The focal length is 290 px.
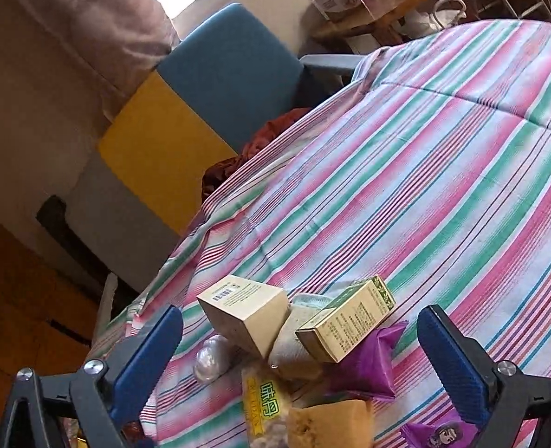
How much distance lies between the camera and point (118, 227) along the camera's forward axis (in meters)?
1.032

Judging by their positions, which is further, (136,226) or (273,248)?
(136,226)

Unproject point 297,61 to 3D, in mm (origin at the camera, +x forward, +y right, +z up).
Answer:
(859, 65, 554)

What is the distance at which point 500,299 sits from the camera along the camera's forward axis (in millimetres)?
151

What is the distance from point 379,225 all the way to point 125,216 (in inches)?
39.90

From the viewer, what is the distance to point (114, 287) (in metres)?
1.071

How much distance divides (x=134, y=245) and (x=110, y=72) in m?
0.702

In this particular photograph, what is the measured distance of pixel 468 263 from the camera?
18.6cm

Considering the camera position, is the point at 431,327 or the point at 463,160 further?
the point at 463,160

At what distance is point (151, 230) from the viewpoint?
1.046 metres

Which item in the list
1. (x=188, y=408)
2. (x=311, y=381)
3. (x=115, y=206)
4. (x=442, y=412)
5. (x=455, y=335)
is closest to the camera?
(x=455, y=335)

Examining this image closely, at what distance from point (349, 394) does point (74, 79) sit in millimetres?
1432

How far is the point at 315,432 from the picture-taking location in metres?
0.158

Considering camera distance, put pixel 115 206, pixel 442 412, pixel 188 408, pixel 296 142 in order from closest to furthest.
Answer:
pixel 442 412, pixel 188 408, pixel 296 142, pixel 115 206

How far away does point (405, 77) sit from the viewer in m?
0.396

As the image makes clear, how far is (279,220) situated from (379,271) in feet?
0.618

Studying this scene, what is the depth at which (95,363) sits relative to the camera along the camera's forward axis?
6.8 centimetres

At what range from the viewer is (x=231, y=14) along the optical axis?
0.788 m

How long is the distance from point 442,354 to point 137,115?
106.9 cm

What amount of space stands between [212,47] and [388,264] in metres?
0.918

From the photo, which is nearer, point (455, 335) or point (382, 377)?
point (455, 335)

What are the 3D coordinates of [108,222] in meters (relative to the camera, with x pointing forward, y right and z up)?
(1.022, -0.680, 0.005)

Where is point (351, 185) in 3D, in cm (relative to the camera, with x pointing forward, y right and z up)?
(34.4, 9.4, 4.8)
